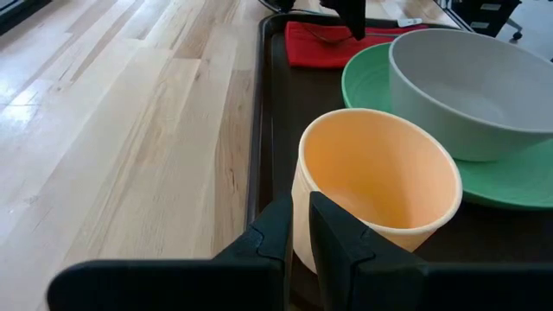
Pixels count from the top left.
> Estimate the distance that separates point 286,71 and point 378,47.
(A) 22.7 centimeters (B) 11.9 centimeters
(B) 11.9 centimeters
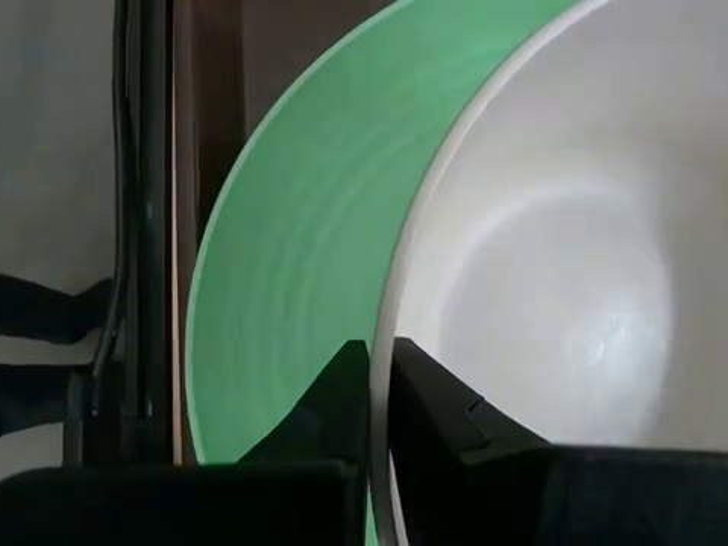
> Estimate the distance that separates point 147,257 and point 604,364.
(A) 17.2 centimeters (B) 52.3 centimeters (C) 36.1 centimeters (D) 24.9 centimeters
(A) 17.2 centimeters
